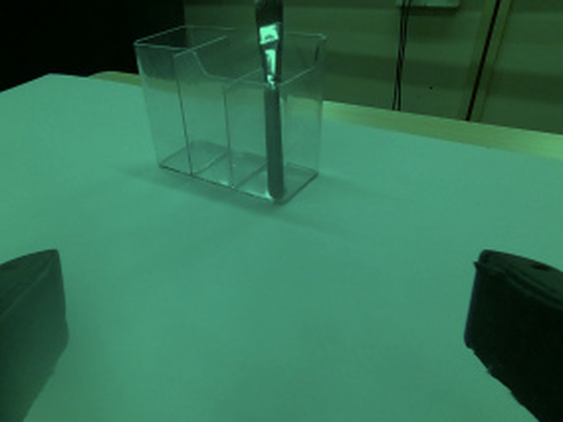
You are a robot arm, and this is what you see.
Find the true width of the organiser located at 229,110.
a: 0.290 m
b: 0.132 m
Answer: b
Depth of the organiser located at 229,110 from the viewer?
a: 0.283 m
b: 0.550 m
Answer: a
